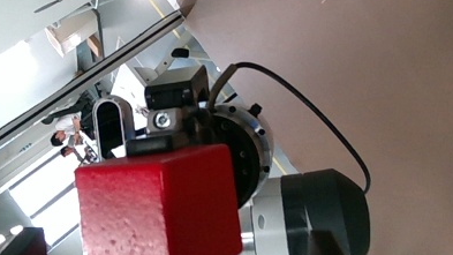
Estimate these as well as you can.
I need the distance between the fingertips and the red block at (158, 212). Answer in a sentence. The red block at (158, 212) sits 1.5 centimeters from the gripper's fingertips.
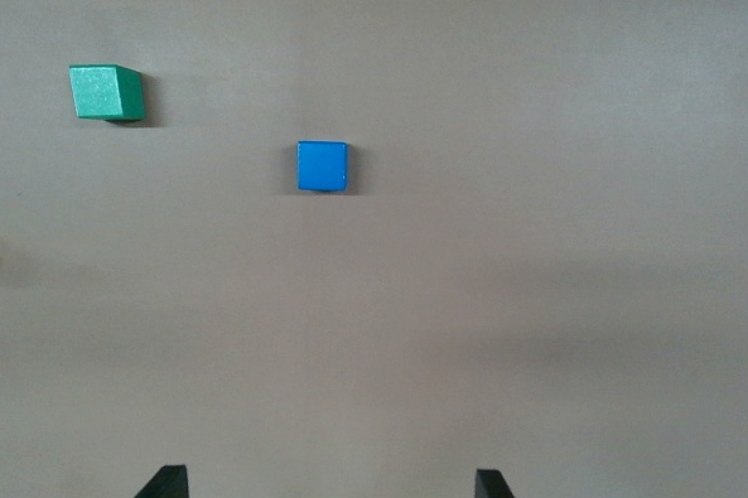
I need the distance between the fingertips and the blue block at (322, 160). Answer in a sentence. The blue block at (322, 160) sits 40.7 centimeters from the gripper's fingertips.
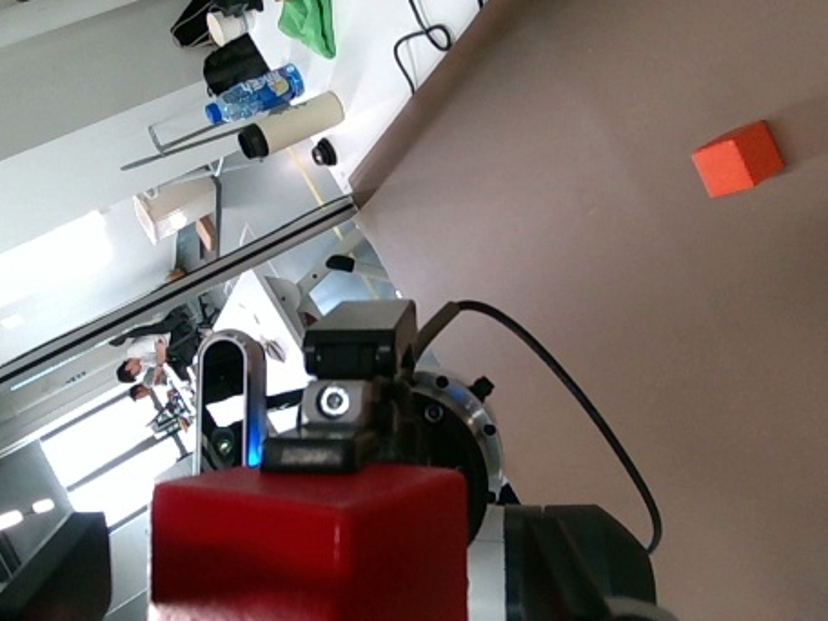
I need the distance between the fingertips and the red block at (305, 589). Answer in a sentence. The red block at (305, 589) sits 3.5 centimeters from the gripper's fingertips.
